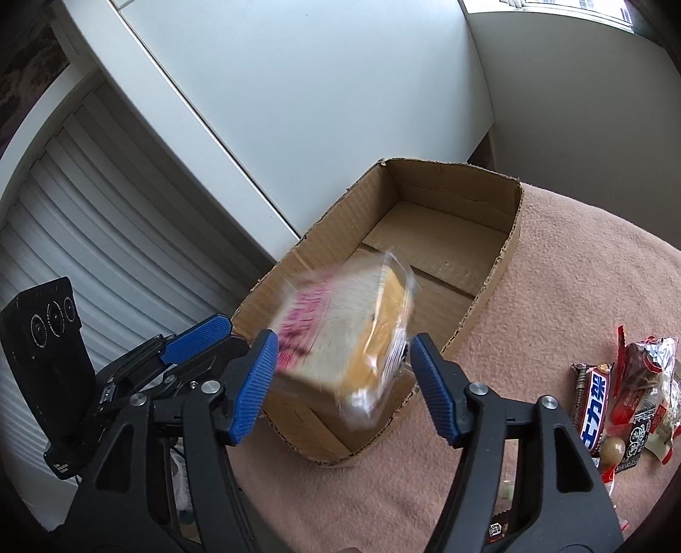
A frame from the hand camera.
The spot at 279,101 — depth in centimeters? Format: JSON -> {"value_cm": 22.4}
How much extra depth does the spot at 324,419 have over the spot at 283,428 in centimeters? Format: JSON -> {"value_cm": 4.3}
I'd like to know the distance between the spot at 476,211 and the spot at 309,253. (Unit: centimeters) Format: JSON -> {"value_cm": 17.3}
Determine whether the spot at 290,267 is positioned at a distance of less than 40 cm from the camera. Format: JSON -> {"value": true}
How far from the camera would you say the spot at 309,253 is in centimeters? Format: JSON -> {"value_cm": 26.0}
